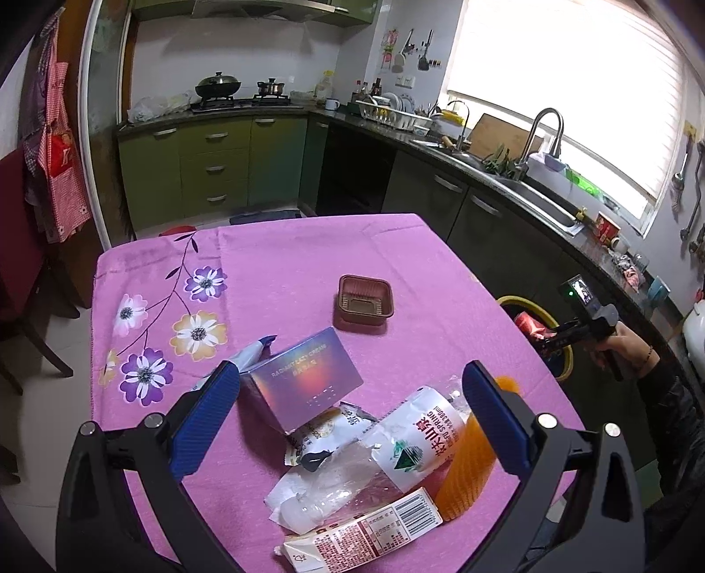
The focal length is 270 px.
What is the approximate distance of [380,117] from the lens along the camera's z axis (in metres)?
1.358

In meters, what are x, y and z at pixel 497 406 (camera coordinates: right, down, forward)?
(0.051, 0.041, 0.078)

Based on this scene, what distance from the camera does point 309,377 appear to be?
0.611 feet

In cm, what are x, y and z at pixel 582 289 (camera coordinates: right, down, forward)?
(37.8, 0.1, 32.0)

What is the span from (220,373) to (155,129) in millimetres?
1684

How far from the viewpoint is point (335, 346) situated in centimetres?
20.5

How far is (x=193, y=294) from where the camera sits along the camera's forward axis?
315 mm

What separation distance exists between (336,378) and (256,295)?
0.614 feet

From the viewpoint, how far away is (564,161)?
0.891 metres

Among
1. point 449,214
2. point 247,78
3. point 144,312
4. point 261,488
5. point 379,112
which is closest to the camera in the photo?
point 261,488

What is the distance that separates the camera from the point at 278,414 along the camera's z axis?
6.50 inches

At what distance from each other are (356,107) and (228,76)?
89.7cm

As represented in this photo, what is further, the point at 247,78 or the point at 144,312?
the point at 247,78

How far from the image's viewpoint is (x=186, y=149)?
1233 millimetres

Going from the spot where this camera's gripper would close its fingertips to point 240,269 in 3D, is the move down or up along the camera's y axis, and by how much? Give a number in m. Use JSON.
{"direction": "up", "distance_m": 0.062}

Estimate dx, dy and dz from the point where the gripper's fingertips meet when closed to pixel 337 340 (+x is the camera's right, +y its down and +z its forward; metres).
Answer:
(-0.010, 0.006, 0.076)

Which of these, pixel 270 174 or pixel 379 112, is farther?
pixel 270 174

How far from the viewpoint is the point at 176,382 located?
0.225m

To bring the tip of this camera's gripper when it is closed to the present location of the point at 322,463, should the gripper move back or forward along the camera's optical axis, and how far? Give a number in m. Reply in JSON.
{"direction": "forward", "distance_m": 0.045}

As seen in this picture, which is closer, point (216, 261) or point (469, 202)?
point (216, 261)

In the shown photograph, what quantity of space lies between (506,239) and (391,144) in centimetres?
64.6

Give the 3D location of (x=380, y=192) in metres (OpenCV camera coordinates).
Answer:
(0.146, -0.454, 1.226)

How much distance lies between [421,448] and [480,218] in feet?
2.849

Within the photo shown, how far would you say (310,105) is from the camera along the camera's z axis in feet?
5.576

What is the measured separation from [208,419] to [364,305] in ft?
0.957

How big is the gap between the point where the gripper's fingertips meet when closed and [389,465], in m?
0.090

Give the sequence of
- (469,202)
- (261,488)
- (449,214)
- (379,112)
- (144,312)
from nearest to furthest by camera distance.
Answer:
(261,488) < (144,312) < (469,202) < (449,214) < (379,112)
